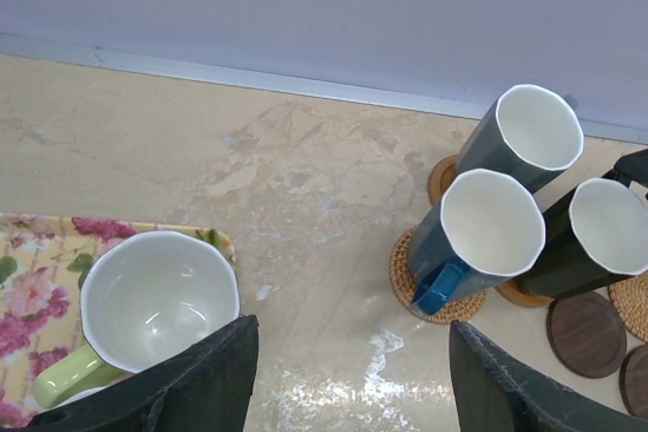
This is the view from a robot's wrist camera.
1. How much farther forward along the gripper's pointing direction is the woven coaster @ (460, 309) than the fingertips?
A. 164 millimeters B. 106 millimeters C. 395 millimeters D. 255 millimeters
A
2. Side offset from my fingertips to the orange coaster @ (443, 174)?
A. 77 millimeters to the right B. 77 millimeters to the left
A
3. What advance is still needed to bring the fingertips level with the orange coaster @ (443, 174)?
A. 117 millimeters B. 296 millimeters C. 74 millimeters D. 186 millimeters
B
